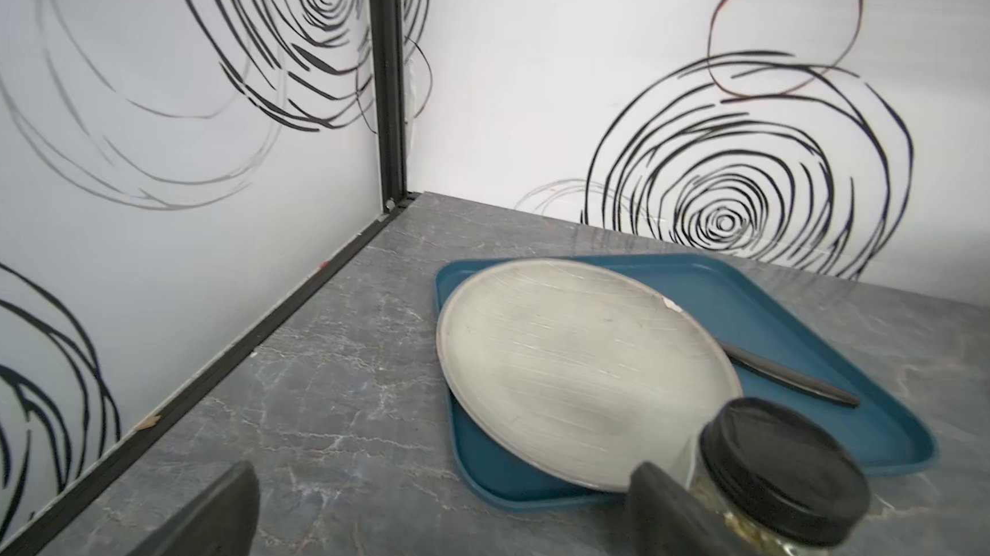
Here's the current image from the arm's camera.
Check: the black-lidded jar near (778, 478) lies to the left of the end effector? no
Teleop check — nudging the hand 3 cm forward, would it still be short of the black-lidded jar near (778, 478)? no
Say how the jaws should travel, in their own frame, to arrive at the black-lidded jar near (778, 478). right by 10.4 cm, down by 2.4 cm, forward by 1.5 cm
